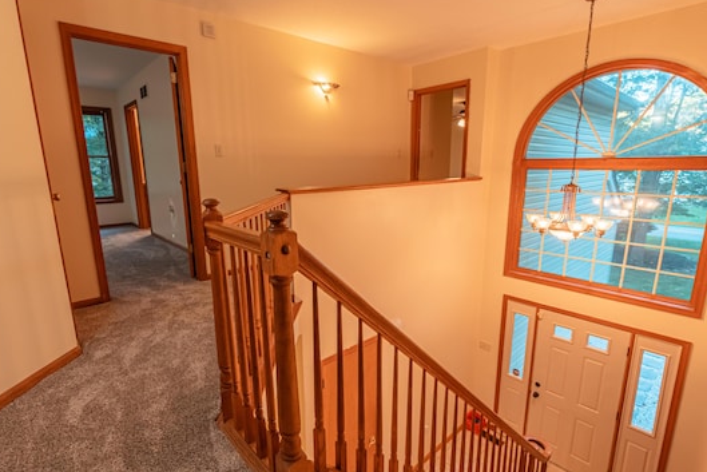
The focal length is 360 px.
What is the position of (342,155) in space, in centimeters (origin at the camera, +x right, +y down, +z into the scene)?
(-15, -105, 479)

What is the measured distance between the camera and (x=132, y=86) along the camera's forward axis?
5531 millimetres

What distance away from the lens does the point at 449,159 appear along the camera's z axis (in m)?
7.02

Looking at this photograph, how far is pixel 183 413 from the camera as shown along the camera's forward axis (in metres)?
1.67

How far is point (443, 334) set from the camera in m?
5.02

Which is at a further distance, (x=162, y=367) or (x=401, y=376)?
(x=401, y=376)

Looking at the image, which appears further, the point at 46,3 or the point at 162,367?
the point at 46,3

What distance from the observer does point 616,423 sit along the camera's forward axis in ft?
14.6

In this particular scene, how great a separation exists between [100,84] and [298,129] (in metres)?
4.23

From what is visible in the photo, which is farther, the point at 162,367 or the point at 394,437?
the point at 162,367

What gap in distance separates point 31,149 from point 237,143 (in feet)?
6.19

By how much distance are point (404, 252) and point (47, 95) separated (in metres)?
3.46

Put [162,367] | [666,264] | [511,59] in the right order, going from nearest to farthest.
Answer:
[162,367] → [666,264] → [511,59]

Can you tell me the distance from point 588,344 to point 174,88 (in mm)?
5456

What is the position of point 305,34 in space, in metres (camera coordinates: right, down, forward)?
(-0.54, -2.23, 4.06)

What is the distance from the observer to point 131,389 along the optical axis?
1839mm

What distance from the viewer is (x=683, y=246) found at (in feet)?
12.7

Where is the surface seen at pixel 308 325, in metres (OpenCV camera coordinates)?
(-0.43, 0.83, 3.34)

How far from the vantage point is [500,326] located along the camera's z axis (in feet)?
17.4

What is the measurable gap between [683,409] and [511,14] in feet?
14.7

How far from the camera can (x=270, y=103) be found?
13.0 feet

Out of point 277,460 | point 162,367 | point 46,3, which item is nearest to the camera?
point 277,460

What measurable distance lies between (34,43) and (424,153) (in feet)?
15.7
